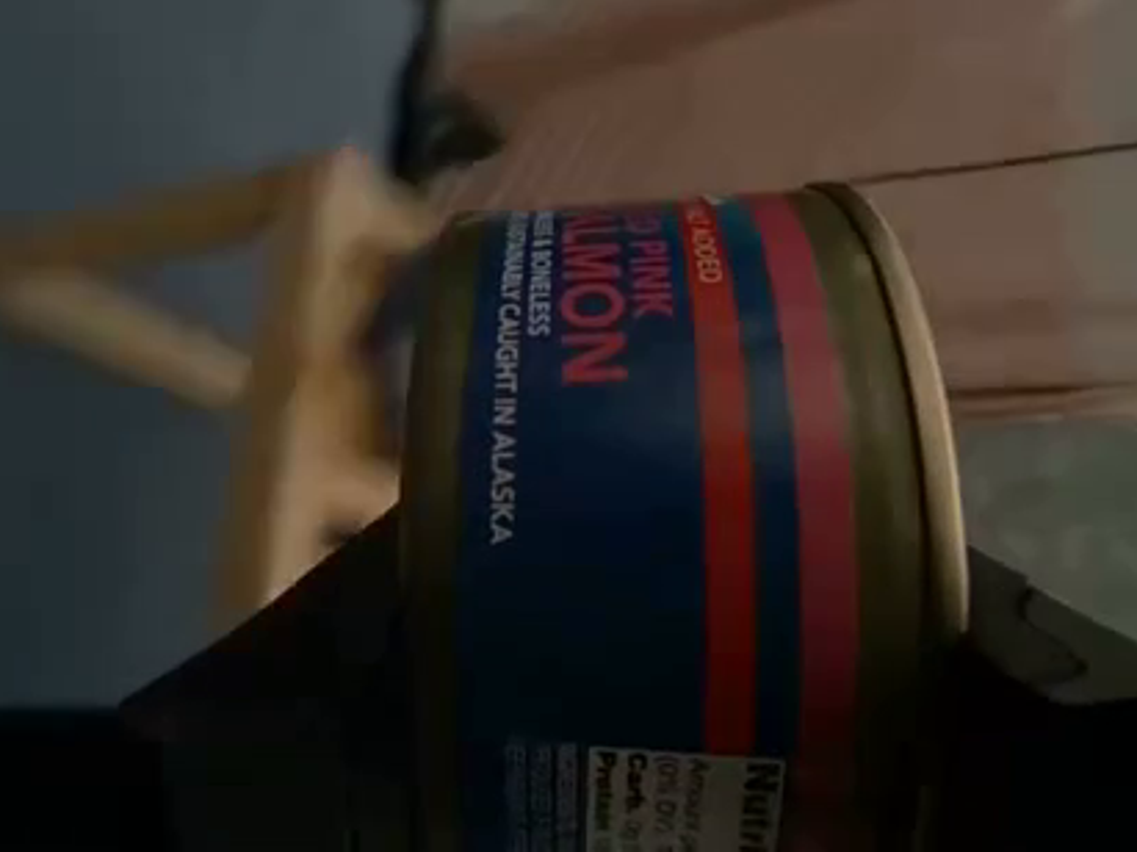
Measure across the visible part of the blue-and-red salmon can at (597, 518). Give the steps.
Physical span ~ 4.4 cm
Endpoints: (399, 518), (958, 518)
Apparent span = 958 - 399 = 559 px
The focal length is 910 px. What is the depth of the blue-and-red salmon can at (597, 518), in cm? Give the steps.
Distance from the camera = focal length * physical span / apparent span = 910 * 4.4 / 559 = 7.2 cm
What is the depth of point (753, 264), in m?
0.08
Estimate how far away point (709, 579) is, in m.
0.07
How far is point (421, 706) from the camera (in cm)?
7.4
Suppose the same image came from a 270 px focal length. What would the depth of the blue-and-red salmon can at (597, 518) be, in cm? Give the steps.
Distance from the camera = focal length * physical span / apparent span = 270 * 4.4 / 559 = 2.1 cm
